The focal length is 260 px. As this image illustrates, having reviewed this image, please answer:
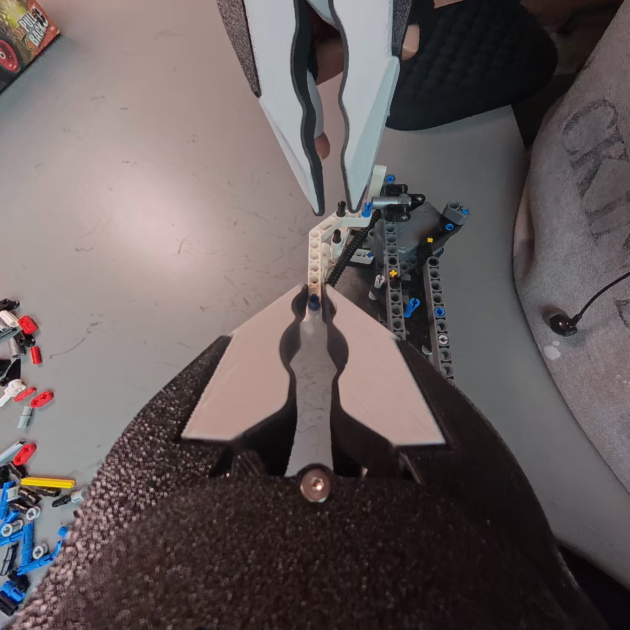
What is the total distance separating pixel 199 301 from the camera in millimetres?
228

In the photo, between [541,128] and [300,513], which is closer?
[300,513]

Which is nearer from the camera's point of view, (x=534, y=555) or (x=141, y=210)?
(x=534, y=555)

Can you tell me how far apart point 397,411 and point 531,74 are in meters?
0.353

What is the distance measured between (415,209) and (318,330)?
112mm

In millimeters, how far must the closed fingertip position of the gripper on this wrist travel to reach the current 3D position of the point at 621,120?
209

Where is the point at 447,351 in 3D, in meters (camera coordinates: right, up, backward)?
(0.071, -0.020, -0.142)

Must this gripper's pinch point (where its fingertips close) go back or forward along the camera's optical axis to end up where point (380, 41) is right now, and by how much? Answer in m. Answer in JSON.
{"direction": "back", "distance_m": 0.042}

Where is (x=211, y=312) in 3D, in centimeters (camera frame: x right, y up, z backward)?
(-8.8, 0.2, -22.4)

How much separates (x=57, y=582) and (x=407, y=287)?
171 millimetres

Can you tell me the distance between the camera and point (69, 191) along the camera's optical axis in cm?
26.7

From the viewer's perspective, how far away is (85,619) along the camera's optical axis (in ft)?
0.121

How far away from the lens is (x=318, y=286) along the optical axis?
14.5 cm

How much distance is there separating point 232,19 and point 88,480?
301 mm

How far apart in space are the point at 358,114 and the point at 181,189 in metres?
0.205

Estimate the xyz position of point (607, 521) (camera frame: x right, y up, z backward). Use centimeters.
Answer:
(18.6, -13.1, -16.8)

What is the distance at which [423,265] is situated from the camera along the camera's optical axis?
163 millimetres

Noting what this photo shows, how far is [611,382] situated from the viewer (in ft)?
0.531

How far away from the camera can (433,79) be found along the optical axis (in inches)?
9.67

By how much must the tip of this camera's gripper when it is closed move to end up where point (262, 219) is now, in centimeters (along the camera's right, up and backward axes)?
(-4.8, 7.4, -9.1)

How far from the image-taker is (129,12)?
1.090ft

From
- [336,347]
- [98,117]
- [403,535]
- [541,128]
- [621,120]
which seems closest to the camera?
[403,535]

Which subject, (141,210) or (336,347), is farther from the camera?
(141,210)

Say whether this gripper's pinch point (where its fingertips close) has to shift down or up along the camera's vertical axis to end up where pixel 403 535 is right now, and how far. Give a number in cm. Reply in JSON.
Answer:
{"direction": "down", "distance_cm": 5.2}

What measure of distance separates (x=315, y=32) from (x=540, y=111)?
0.241 metres

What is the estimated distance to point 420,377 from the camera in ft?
0.265

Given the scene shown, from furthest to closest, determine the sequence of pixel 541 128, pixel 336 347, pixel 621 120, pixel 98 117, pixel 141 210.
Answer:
pixel 98 117, pixel 141 210, pixel 541 128, pixel 621 120, pixel 336 347
